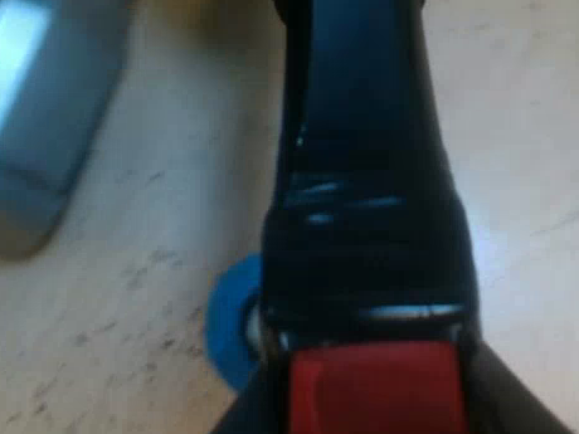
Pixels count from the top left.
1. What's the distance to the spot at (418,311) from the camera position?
3.6in.
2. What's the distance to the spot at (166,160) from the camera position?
10.1in.
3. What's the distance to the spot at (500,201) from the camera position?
10.0in.
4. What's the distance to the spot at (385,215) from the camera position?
3.9in.
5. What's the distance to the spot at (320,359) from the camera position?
3.5in.
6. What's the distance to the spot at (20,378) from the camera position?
9.7in.
